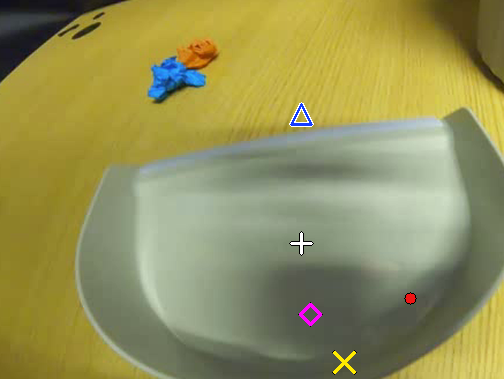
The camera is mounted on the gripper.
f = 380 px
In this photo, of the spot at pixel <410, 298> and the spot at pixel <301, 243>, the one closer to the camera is the spot at pixel <410, 298>.
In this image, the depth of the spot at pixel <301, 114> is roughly 23cm.
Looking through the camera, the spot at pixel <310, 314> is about 14cm away.
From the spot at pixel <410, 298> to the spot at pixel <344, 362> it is 4cm.
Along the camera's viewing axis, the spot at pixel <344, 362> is 12cm out.
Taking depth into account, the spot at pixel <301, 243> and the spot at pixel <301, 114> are 10cm apart.
